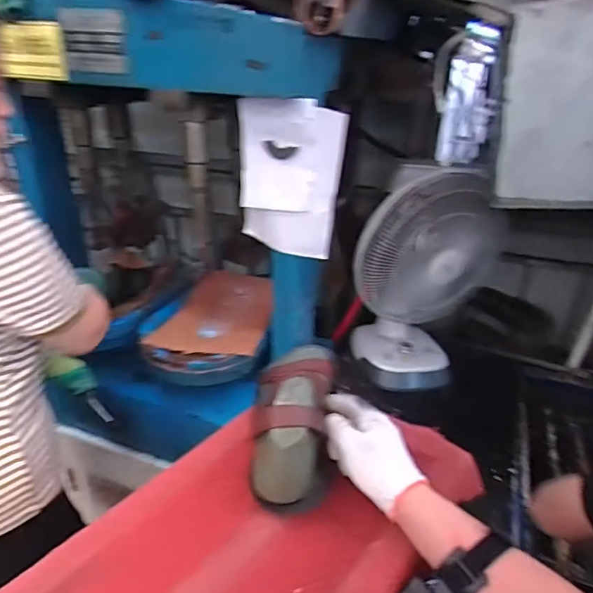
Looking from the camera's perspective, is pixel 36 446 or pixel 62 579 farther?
pixel 36 446

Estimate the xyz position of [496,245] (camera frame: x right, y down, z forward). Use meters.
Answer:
(0.512, -0.131, 1.265)

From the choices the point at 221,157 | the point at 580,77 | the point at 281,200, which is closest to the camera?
the point at 580,77

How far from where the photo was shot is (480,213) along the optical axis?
3.933ft

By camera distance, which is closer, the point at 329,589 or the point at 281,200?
the point at 329,589

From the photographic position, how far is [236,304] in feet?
4.39

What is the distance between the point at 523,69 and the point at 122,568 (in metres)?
0.95

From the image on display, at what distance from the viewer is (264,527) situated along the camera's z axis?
1.615 feet

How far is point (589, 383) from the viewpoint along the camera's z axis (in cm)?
161.2

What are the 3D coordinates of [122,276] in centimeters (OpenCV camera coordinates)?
(-51.6, -6.0, 147.3)

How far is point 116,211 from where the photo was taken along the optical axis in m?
1.32

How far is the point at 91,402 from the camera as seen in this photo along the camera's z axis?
1238 millimetres

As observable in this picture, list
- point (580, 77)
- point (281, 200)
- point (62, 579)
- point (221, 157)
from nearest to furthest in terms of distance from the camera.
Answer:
point (62, 579) < point (580, 77) < point (281, 200) < point (221, 157)

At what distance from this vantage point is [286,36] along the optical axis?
817 millimetres

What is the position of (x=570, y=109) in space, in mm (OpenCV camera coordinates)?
(450, -308, 814)

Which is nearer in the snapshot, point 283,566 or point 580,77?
point 283,566

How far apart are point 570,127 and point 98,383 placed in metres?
1.12

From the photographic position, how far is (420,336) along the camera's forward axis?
1.54 meters

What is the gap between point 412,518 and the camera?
0.48 meters

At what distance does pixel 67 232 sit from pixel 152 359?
477 mm

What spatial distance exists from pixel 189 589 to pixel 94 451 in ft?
3.71

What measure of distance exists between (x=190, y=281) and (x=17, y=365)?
2.315ft

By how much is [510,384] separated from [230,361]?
0.81 meters
